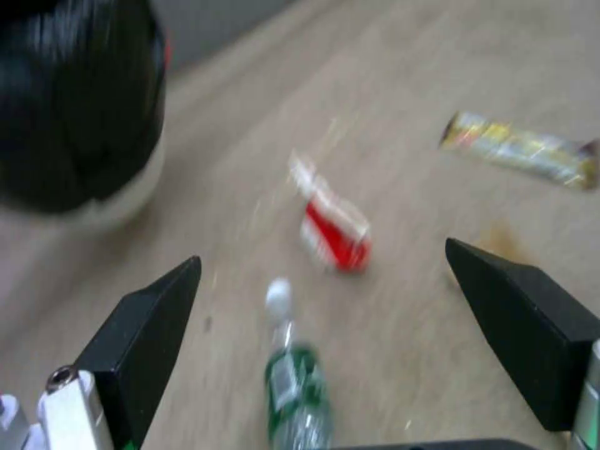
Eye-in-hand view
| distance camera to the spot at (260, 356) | 13.9 in |
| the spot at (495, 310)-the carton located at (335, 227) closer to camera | the spot at (495, 310) |
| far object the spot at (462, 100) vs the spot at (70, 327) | the spot at (462, 100) |
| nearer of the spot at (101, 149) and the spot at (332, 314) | the spot at (101, 149) |
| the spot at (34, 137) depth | 10.5 in |
